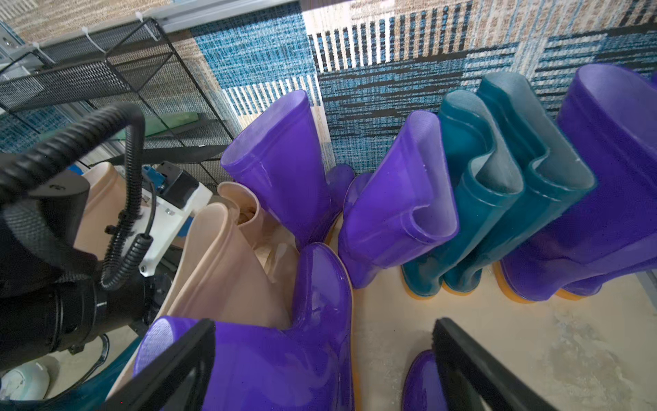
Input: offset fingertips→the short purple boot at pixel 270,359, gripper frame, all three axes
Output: 5.0 cm left, then 12.1 cm down, then 6.4 cm forward
